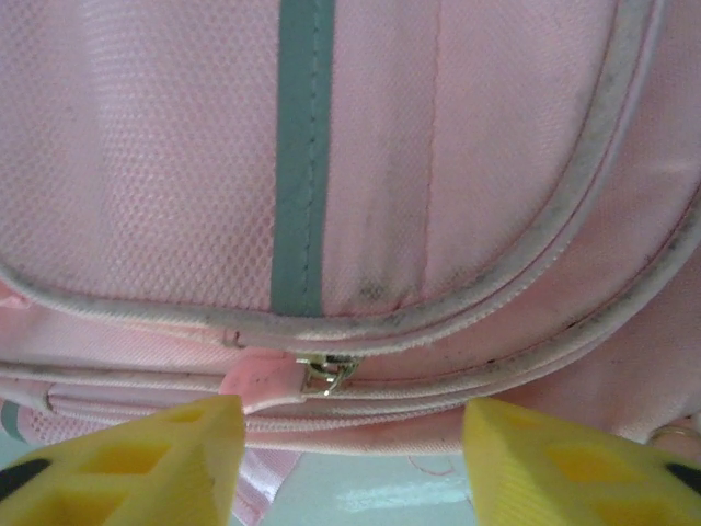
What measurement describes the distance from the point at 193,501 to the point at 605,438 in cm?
6.8

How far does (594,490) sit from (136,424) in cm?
7.3

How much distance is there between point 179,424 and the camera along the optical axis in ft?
0.251

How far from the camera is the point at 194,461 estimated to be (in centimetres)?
6.7

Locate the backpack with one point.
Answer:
(460, 143)

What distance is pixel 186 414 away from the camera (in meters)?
0.081

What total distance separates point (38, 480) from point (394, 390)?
0.270 ft

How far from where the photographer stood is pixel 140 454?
2.82 inches

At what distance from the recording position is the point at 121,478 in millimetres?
61

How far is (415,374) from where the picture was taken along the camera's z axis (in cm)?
12.0

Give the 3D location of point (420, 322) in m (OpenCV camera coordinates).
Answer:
(0.017, 0.014, 0.099)

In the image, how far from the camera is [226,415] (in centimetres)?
8.2

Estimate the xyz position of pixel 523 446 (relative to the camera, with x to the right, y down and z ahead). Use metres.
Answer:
(0.029, 0.030, 0.069)

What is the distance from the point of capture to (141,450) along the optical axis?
72mm

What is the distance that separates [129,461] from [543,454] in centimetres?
6.8
